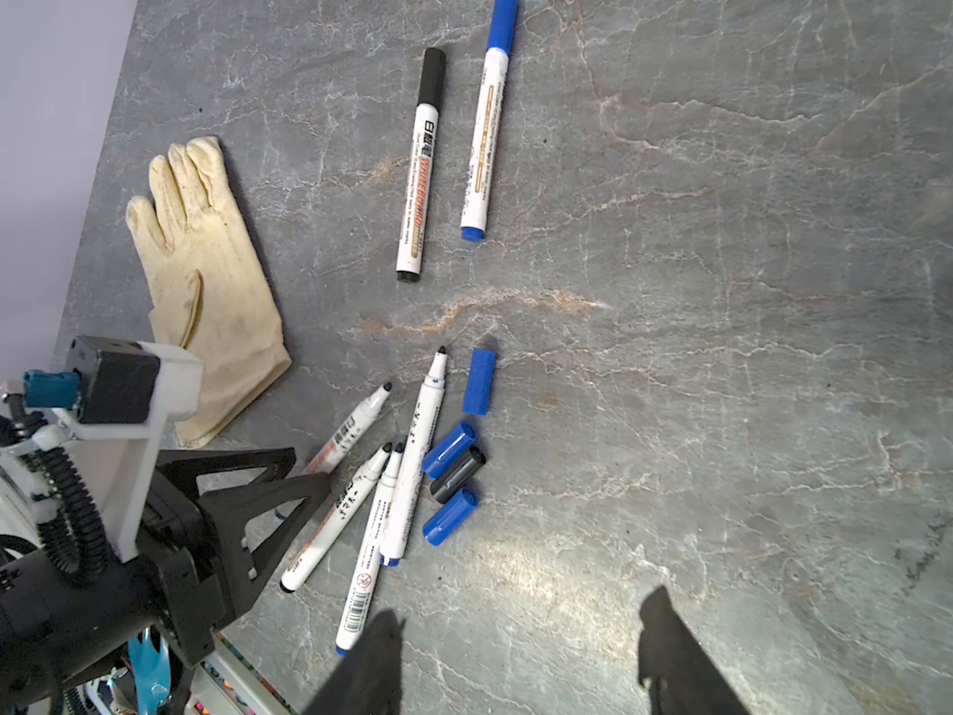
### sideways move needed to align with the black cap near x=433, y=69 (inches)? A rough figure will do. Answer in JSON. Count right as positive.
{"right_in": -2}

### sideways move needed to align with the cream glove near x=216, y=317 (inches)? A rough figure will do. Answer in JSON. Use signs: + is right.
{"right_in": -10}

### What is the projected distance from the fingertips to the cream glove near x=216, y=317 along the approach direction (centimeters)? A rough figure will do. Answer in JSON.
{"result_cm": 31}

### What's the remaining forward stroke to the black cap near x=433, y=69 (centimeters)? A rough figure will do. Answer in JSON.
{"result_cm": 29}

